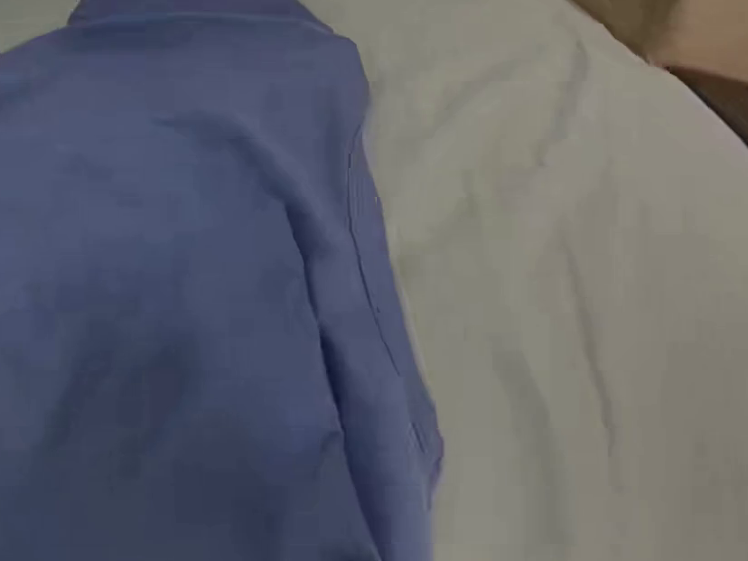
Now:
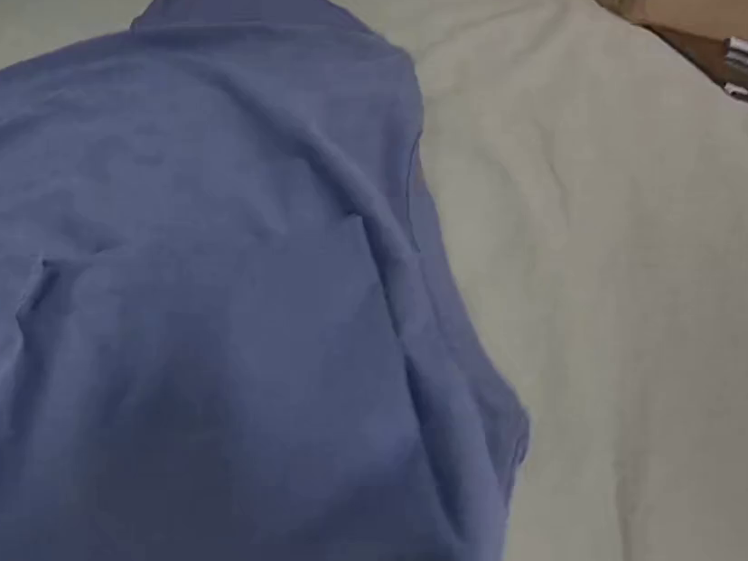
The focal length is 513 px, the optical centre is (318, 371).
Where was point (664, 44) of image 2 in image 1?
[698, 101]
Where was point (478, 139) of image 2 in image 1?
[495, 328]
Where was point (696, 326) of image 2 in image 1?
out of view
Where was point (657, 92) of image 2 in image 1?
[702, 192]
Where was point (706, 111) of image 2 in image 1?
out of view
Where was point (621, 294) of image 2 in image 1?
out of view
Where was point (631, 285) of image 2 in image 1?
out of view
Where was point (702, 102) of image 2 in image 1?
out of view
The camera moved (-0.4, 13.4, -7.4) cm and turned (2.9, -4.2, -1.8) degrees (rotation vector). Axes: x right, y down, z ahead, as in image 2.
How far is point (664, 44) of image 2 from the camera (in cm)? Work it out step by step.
In image 1: (698, 101)
Lens distortion: too large to triangulate
Depth by eye: about 38.7 cm
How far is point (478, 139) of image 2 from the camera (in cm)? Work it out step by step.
In image 1: (495, 328)
Lens distortion: too large to triangulate
Depth by eye: about 28.0 cm
